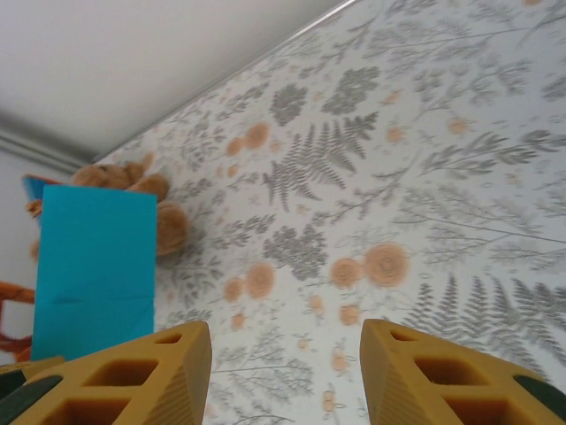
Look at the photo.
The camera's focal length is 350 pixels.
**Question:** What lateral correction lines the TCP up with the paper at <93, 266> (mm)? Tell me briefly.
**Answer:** From here, 163 millimetres to the left.

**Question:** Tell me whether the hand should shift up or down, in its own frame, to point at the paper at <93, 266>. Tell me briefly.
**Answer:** Move down.

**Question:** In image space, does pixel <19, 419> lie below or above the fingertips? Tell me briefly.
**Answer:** Pixel <19, 419> appears below the fingertips in the picture.

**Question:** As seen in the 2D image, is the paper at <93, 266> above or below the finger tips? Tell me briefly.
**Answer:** In the 2D image, the paper at <93, 266> is above the finger tips.

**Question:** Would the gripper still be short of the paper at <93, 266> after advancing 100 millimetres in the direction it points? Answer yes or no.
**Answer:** Yes.

